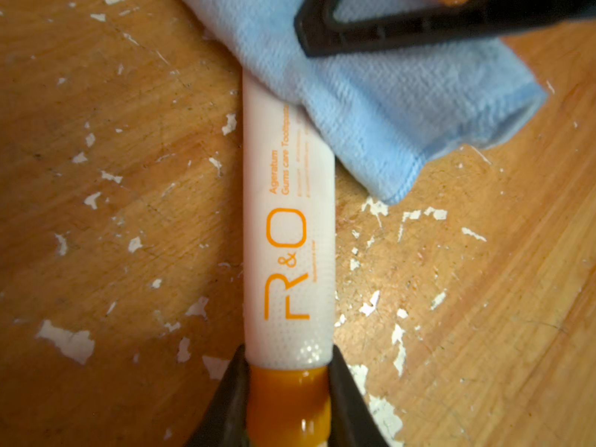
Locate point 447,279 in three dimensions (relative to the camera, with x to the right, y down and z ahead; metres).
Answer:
(0.080, 0.028, 0.140)

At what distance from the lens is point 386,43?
3.35 inches

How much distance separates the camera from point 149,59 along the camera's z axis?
0.344ft

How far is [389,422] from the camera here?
11.9 cm

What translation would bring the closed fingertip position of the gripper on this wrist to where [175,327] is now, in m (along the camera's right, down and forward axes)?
(-0.043, -0.011, -0.001)

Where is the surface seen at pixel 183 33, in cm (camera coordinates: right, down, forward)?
(-5.3, -8.2, 11.1)

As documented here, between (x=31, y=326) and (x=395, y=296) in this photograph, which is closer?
(x=31, y=326)

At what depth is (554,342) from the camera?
0.16 meters

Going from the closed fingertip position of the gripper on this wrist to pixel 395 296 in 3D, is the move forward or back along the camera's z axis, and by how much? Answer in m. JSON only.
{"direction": "forward", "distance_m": 0.032}

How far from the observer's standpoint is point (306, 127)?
97 mm

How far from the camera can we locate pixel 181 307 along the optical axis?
97mm

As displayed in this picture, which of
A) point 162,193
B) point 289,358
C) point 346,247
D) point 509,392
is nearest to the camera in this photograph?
point 289,358

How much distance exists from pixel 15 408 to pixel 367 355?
0.13 meters

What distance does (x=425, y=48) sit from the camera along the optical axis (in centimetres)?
8.4

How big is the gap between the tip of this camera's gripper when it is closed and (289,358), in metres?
0.02

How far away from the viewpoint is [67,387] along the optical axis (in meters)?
0.08

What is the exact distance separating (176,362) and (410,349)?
10.7 centimetres

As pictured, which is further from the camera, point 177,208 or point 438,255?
point 438,255

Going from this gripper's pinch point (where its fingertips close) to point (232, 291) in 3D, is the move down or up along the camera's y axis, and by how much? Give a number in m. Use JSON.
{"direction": "up", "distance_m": 0.022}

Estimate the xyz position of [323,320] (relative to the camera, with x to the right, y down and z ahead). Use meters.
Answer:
(0.008, 0.030, 0.085)

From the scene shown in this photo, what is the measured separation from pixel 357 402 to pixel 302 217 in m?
0.05

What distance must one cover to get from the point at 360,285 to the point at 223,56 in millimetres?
122

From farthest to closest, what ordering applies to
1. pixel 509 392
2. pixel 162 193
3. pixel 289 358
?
pixel 509 392 → pixel 162 193 → pixel 289 358

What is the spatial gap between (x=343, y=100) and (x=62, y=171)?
0.11 meters

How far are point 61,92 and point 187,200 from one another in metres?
0.06

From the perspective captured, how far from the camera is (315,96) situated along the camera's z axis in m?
0.10

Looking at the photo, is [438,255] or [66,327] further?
[438,255]
